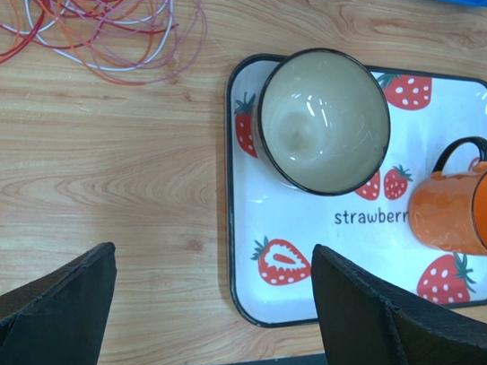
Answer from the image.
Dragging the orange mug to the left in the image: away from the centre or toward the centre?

toward the centre

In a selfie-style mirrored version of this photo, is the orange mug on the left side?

yes

